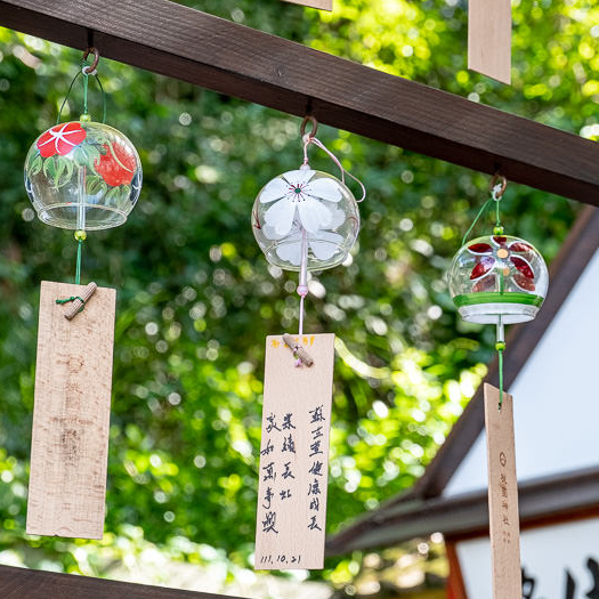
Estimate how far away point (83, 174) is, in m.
2.154
